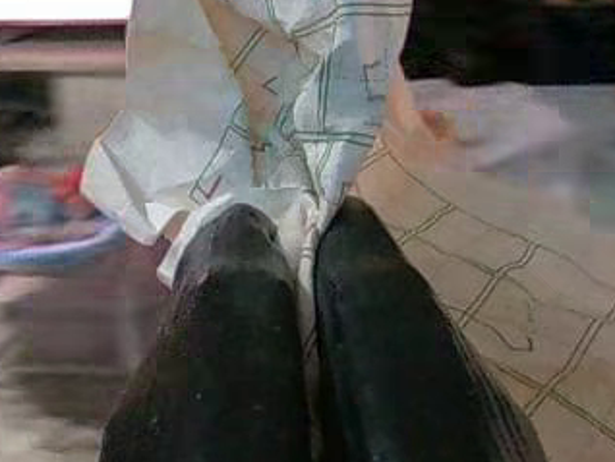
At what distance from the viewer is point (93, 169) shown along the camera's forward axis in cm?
13.8

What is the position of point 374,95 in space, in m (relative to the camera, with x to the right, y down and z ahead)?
(0.008, -0.017, 0.098)

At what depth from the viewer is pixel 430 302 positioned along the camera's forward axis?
72 millimetres

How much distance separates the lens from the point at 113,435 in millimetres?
62

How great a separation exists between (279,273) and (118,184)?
0.223 ft

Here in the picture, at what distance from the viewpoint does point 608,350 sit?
111 millimetres

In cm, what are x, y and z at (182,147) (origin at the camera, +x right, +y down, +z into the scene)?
(-2.1, -1.4, 12.7)

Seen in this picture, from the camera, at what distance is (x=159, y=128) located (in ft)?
0.428

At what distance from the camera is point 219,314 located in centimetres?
6.7

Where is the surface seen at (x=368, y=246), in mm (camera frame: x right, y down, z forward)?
(6, 2, 79)

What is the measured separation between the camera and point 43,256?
0.993m

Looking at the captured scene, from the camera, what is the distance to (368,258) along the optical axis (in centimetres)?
7.7

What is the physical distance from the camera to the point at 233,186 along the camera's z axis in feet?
0.382

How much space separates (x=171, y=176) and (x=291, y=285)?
59 mm
